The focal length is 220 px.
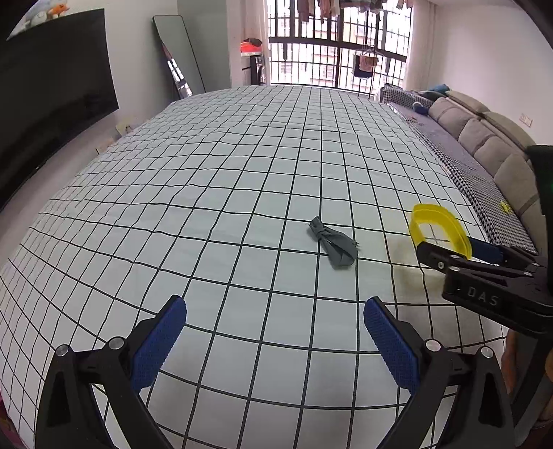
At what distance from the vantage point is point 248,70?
7.899 feet

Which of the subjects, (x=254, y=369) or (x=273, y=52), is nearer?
(x=254, y=369)

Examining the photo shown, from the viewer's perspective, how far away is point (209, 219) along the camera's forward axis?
0.255 m

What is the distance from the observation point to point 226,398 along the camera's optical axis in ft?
0.404

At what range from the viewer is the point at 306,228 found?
0.244 meters

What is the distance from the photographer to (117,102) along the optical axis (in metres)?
1.034

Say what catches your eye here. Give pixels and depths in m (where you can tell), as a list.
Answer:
- dark TV (40, 102)
- black grid (239, 174): 0.322 m
- crumpled grey scrap (335, 243): 0.212 m
- grey sofa (493, 138)

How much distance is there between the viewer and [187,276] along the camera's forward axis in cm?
19.9

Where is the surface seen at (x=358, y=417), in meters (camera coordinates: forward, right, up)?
(0.108, 0.061, -0.141)

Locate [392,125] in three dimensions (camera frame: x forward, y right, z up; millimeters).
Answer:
(532, 332, 289)

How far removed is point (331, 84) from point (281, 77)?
85.9cm

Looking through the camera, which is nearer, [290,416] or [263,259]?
[290,416]

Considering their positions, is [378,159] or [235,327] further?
[378,159]

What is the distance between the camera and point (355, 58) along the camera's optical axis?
241.5cm

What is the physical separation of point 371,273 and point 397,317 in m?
0.053

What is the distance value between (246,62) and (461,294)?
309.3 cm

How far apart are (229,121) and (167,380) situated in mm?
529

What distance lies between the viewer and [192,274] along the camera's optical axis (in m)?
0.201
